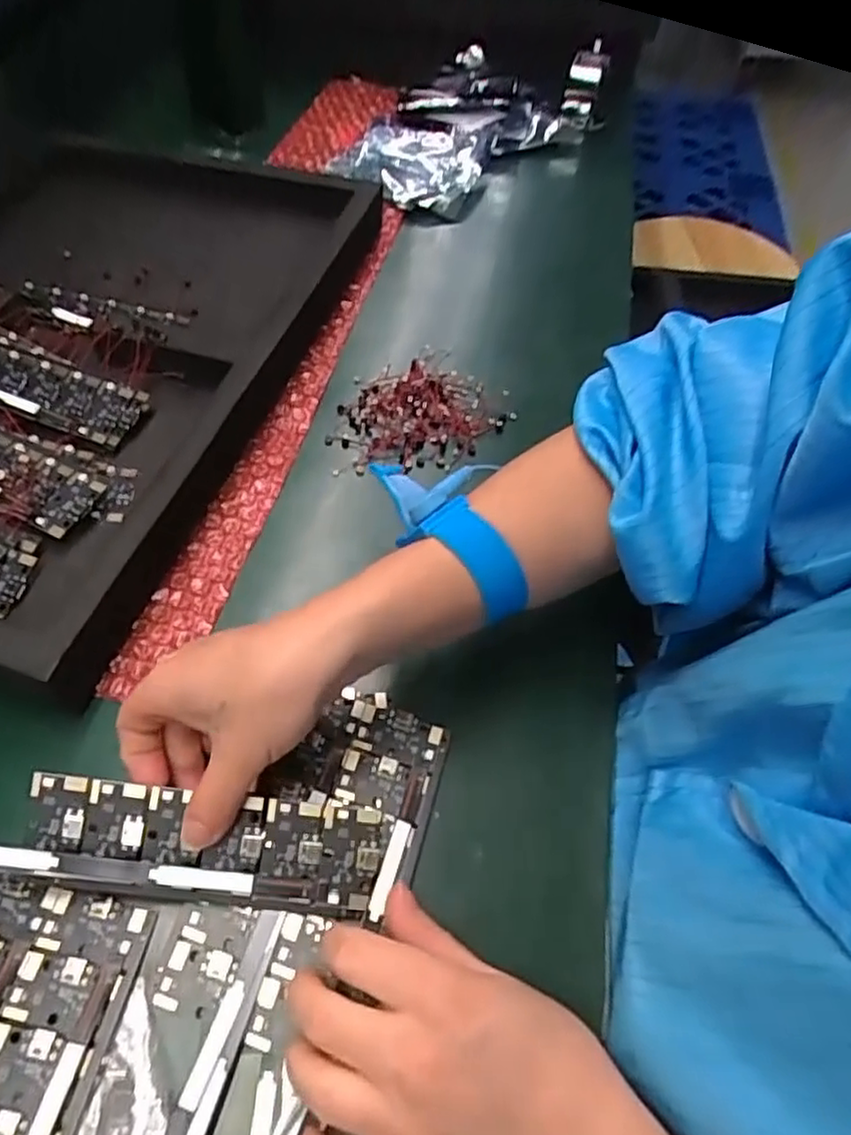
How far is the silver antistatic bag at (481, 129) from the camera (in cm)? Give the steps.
Opposite edges: (372, 183), (600, 40)
Physical size ≈ 24.3 cm
Size in pixels = √((600 - 372)² + (183 - 40)²) = 269 px
Focal length ≈ 680 px
Distance = focal length × physical size / size in pixels = 680 × 24.3 / 269 = 61.4 cm
